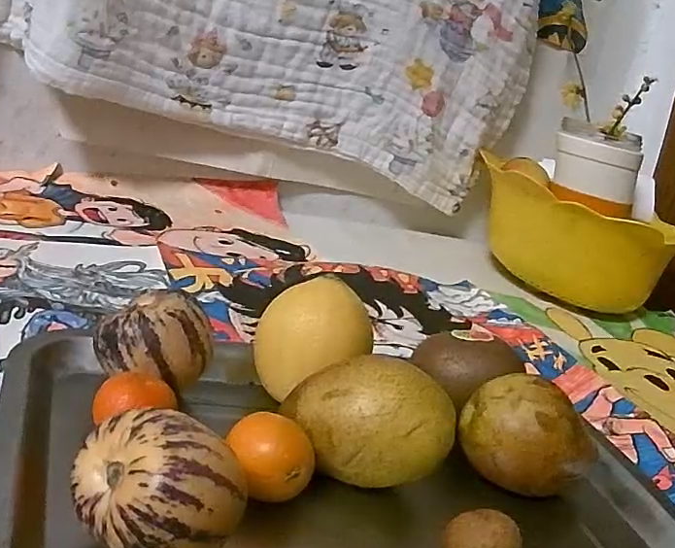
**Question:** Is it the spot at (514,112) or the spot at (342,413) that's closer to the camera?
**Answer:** the spot at (342,413)

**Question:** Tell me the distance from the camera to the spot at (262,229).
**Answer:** 62.4 centimeters

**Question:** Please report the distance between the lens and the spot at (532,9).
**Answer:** 65.5 centimeters

